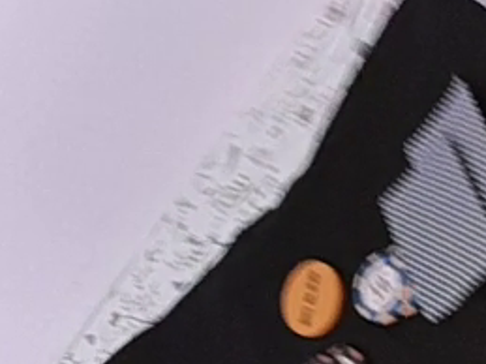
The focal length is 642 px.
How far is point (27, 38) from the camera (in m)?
0.475
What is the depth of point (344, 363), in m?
0.357
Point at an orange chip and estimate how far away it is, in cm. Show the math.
Location: (310, 297)
Opposite edges: (313, 259), (313, 338)
Size in the image = 338 − 259 = 79 px
True size ≈ 5.1 cm
Depth = focal length × true size / size in the image = 642 × 5.1 / 79 = 41.4 cm
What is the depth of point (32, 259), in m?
0.595
